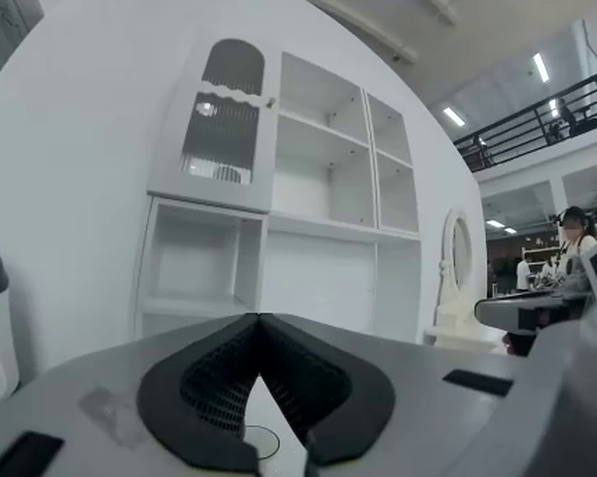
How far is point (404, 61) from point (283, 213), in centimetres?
613.2 centimetres
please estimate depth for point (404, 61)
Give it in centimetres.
403.2 centimetres
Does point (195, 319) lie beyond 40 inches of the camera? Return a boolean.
False
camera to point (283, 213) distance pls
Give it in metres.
0.533 metres
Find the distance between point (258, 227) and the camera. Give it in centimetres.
53.2 centimetres
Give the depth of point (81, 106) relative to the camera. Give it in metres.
0.428 metres
